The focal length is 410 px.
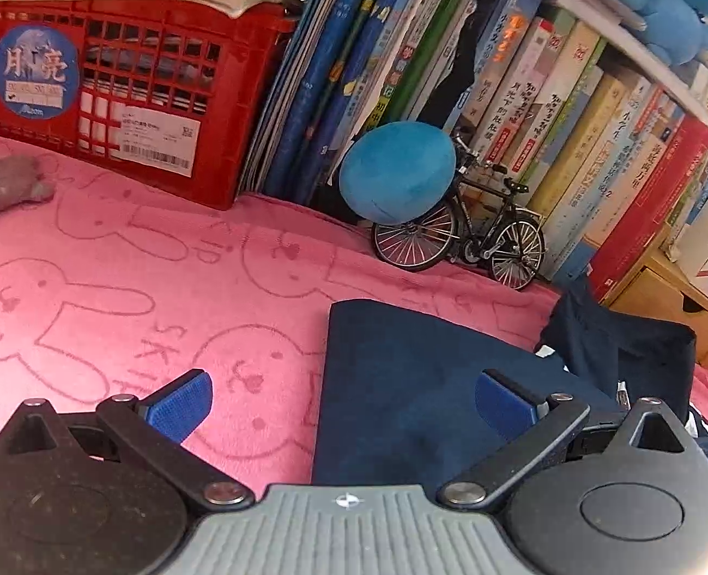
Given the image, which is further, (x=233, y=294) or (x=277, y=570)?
(x=233, y=294)

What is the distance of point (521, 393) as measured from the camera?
10.9 cm

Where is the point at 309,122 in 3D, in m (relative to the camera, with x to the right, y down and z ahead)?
(-0.029, -0.111, 0.258)

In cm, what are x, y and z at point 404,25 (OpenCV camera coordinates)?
(3.1, -15.7, 20.8)

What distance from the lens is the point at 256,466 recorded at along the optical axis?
0.492ft

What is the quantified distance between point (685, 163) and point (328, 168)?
1.034ft

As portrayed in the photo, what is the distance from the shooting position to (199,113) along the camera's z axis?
0.226m

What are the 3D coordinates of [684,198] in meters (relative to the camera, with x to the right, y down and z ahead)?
(0.373, -0.096, 0.339)

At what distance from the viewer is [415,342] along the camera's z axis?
19.8cm

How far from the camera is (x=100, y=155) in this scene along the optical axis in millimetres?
240

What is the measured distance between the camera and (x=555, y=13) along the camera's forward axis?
0.721 ft

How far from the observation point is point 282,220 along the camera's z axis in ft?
0.892

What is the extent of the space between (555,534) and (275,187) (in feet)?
0.897

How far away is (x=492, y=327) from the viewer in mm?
280

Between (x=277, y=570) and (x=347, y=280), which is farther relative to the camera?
(x=347, y=280)

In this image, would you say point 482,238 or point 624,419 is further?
point 482,238

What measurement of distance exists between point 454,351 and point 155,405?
14.6 cm

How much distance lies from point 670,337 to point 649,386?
5.2 cm

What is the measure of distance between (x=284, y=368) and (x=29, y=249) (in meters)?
0.157

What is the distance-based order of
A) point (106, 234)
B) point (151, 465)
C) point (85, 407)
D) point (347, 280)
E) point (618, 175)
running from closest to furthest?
point (151, 465) → point (85, 407) → point (106, 234) → point (347, 280) → point (618, 175)

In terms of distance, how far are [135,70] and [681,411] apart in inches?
18.90

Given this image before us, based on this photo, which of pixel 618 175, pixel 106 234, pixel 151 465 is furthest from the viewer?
pixel 618 175

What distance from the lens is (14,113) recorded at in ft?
0.689
